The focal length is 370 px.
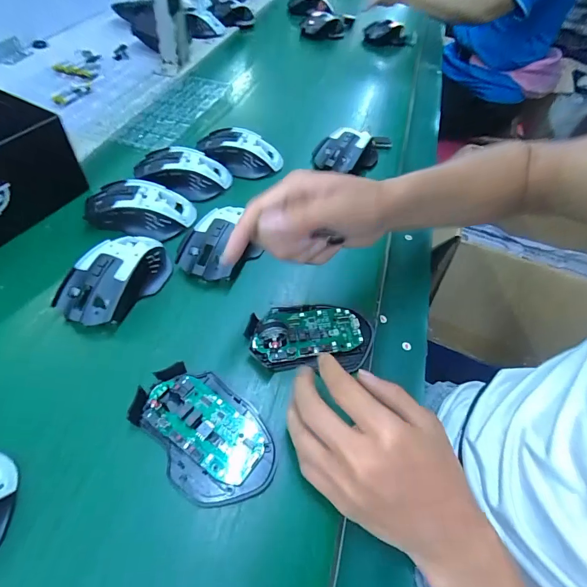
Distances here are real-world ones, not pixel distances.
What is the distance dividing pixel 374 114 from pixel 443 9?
0.27 metres

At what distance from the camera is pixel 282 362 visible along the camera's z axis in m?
0.32

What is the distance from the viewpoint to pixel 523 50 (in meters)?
0.95

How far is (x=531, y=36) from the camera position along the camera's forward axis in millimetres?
912

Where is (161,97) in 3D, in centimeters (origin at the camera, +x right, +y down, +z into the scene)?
(-21.3, -31.7, 59.2)

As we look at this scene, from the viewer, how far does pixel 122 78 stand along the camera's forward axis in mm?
629

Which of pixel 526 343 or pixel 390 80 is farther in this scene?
pixel 390 80

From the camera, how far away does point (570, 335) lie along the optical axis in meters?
0.56

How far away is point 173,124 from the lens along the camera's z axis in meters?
0.54

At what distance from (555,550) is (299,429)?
0.23 meters

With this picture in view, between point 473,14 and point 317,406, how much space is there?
1.03 metres

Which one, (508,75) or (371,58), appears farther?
(508,75)

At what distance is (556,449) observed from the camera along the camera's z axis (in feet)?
1.03

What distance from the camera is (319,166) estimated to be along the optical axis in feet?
1.63

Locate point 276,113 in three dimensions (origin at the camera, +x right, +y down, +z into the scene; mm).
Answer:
(-40, -415, 847)

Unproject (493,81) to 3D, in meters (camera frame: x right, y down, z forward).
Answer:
(0.569, -0.603, 1.043)

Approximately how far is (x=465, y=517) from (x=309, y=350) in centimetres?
16.1

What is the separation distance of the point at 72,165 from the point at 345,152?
33.6cm

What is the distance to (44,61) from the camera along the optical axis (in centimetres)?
65.2

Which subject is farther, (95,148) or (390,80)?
(390,80)

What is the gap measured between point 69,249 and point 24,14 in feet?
2.96

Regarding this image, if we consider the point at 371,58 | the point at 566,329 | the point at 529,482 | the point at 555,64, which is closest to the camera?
the point at 529,482

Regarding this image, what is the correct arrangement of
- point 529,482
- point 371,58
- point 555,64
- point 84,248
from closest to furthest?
point 529,482 → point 84,248 → point 371,58 → point 555,64
